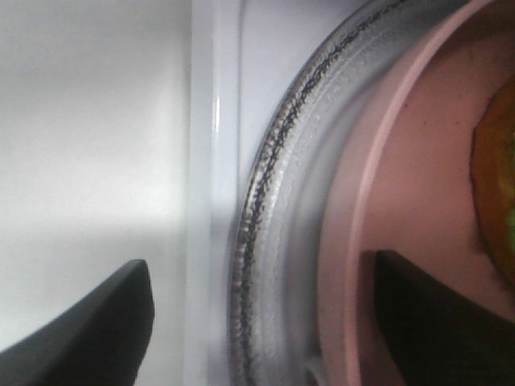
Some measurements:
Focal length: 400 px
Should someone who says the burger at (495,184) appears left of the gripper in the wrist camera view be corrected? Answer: yes
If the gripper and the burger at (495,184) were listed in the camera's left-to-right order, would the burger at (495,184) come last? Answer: yes
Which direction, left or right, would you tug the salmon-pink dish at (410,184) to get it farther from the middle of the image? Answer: right
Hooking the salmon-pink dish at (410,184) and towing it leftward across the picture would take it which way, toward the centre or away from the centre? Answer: toward the centre
